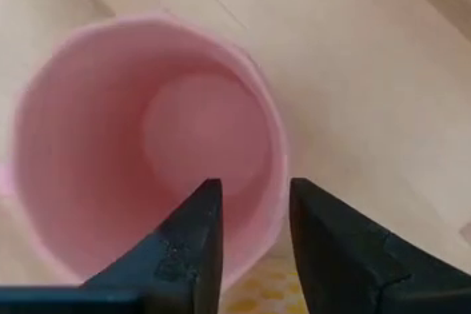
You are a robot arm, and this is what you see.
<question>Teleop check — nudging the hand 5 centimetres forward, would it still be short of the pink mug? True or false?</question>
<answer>true</answer>
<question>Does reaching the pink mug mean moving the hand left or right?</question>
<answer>left</answer>
